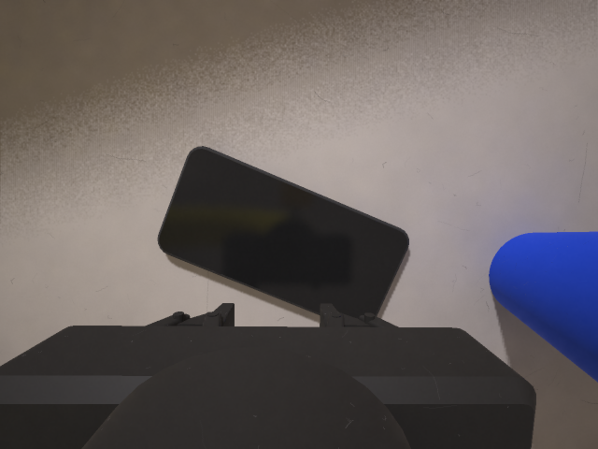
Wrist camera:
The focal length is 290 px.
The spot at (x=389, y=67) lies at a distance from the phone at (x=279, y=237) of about 13.0cm.
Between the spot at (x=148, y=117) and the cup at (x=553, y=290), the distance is 25.0cm.
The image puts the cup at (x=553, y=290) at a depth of 14.0cm.
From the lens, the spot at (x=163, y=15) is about 18.0cm away.
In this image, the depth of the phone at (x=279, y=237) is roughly 18.7cm.
